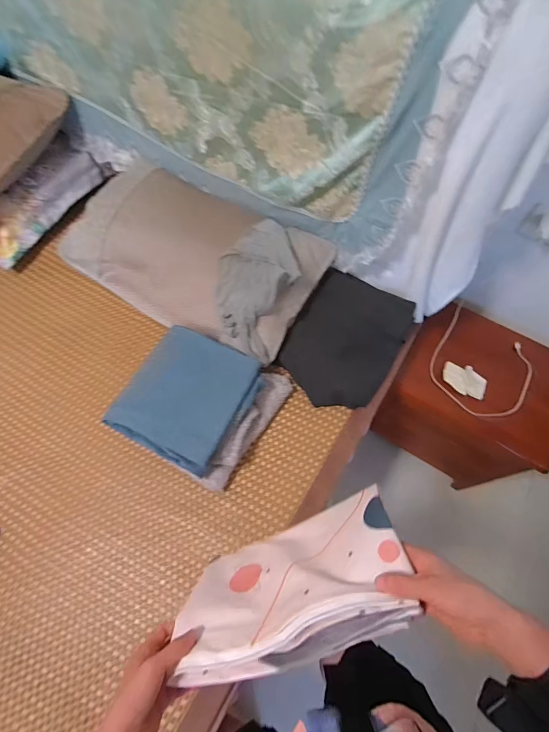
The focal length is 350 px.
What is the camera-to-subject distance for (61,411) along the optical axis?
0.873 meters

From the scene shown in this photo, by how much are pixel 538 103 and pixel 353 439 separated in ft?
2.232

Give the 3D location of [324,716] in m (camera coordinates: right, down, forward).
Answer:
(0.053, 0.377, 0.367)

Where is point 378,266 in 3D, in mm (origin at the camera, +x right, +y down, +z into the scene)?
(266, -253, 901)

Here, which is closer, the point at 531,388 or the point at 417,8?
the point at 417,8

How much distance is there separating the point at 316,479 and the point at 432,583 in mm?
443

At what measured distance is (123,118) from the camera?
99.6cm

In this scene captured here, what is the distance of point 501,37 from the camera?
1.665ft

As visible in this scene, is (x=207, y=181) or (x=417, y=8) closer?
(x=417, y=8)

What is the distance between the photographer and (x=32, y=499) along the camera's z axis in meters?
0.776

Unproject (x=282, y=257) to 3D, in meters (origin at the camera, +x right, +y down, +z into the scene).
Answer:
(0.020, -0.254, 0.833)

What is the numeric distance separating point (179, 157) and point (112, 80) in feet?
0.732

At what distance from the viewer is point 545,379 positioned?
95.4cm

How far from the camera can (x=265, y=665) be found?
369 millimetres

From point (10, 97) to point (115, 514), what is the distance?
43.34 inches

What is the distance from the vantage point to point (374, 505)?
0.475m

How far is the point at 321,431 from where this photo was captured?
2.709ft

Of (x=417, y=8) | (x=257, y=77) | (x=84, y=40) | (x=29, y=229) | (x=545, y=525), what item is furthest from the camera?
(x=545, y=525)

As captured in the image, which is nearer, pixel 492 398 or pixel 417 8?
pixel 417 8

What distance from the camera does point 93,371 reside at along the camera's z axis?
2.992ft

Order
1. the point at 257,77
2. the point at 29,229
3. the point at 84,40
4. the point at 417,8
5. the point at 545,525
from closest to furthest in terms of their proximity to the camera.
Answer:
the point at 417,8 < the point at 257,77 < the point at 84,40 < the point at 29,229 < the point at 545,525

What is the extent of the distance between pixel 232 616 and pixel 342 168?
2.684 ft

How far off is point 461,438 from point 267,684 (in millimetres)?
823
